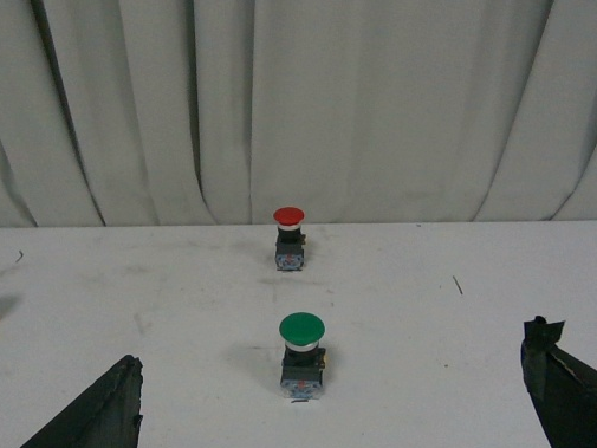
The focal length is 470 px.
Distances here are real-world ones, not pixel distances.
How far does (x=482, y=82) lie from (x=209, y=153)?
36.3 cm

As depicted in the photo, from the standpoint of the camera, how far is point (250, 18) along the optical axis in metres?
0.56

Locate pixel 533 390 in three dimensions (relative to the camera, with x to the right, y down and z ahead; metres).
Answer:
(0.049, 0.035, 0.099)

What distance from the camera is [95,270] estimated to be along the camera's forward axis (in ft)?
2.00

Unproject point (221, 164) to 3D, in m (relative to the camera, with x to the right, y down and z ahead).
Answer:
(-0.106, -0.081, 0.651)

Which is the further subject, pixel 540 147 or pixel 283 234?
pixel 540 147

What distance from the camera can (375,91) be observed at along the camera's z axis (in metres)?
0.61

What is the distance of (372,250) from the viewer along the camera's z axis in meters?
0.65

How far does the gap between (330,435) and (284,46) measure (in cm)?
43.5

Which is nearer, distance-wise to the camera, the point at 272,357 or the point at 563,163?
the point at 272,357

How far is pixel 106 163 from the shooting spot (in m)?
0.65

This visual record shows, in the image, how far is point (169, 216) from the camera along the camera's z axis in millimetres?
704

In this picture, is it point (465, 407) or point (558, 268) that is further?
point (558, 268)

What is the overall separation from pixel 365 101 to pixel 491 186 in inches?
8.80

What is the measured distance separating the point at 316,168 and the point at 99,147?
0.30m

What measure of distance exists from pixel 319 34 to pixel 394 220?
28.7 centimetres

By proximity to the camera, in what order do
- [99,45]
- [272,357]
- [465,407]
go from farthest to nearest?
[99,45]
[272,357]
[465,407]

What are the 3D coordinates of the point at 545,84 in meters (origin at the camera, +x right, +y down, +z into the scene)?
(0.306, -0.173, 0.607)

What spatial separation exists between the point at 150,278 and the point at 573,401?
1.842 feet

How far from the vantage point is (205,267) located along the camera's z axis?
2.013 feet

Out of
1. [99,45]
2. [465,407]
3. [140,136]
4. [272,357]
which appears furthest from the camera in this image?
[140,136]

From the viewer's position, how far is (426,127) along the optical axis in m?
0.64

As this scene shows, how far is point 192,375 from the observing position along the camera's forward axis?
1.458 feet
